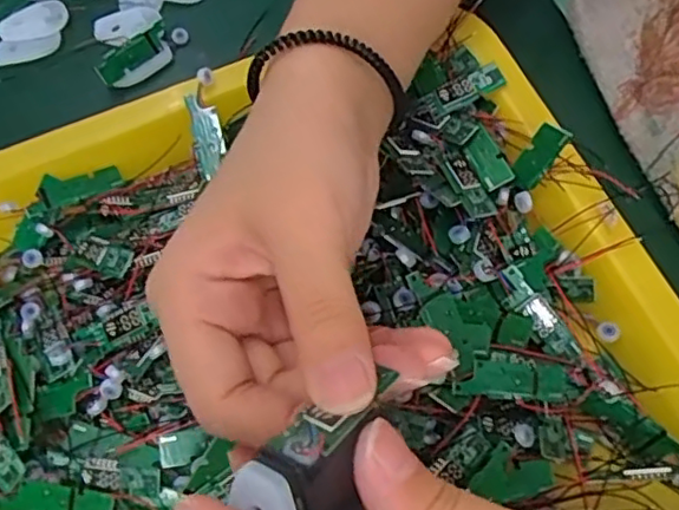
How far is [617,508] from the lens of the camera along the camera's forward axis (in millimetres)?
247

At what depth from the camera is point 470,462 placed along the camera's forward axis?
24.6 cm

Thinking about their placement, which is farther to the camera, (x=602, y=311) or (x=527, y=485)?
(x=602, y=311)

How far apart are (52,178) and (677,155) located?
256mm

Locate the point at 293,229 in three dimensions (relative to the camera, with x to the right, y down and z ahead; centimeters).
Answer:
(-1.2, -0.6, 17.3)

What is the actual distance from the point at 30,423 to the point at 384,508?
160 mm

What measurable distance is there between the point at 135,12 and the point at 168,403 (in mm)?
209

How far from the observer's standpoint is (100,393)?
253 millimetres

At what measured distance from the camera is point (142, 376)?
0.26m

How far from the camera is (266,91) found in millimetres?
219

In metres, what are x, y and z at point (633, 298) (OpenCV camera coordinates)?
(0.109, 0.016, 0.264)

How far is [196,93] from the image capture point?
11.65 inches

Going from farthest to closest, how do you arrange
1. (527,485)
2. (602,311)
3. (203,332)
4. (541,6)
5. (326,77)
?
(541,6) → (602,311) → (527,485) → (326,77) → (203,332)

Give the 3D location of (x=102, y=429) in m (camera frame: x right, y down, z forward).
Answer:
(-0.090, 0.065, 0.256)

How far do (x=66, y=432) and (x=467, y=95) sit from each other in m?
0.21

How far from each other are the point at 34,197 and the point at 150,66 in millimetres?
91

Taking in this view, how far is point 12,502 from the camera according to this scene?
245 mm

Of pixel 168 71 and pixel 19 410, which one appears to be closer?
pixel 19 410

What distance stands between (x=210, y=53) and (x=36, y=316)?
0.16m

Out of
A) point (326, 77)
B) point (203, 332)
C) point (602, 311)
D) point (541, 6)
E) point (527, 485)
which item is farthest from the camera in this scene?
point (541, 6)

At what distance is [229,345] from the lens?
179mm

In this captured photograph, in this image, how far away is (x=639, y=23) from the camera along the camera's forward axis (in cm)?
28.8
